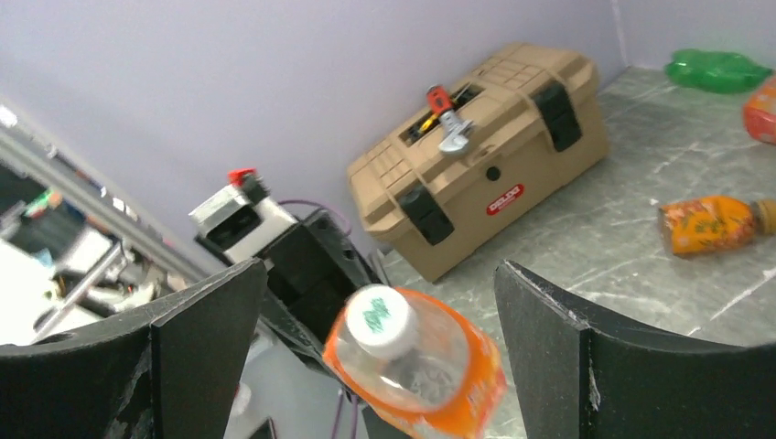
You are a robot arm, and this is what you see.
If someone pokes the right side of the white cap located at (381, 320) from the camera's perspective, does it slide farther or closer with respect to the bottle located at (709, 224)?
[A] closer
[B] farther
[B]
If the bottle located at (709, 224) and the white cap located at (381, 320) were slid sideways until both sat on one line of sight from the camera, which would be hidden behind the other, the bottle located at (709, 224) or the white cap located at (381, 320)?
[A] the bottle
[B] the white cap
[A]
If someone at the camera is told to take the rightmost of the two, which do they pick, the bottle located at (709, 224) or the white cap located at (381, 320)?
[A] the bottle
[B] the white cap
[A]
In a camera coordinate system whose z axis points into the scene, would the white cap located at (381, 320) sit at a lower z than the bottle located at (709, 224)?
[A] yes
[B] no
[A]
